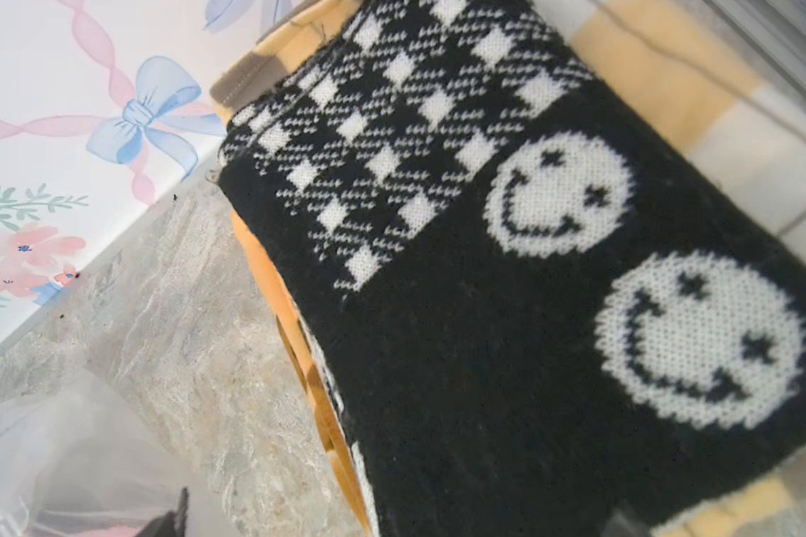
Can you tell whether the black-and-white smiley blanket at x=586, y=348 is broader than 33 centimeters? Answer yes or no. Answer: no
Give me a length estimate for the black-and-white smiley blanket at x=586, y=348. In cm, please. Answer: 32.4 centimeters
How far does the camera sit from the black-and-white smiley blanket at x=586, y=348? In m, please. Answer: 0.191 meters
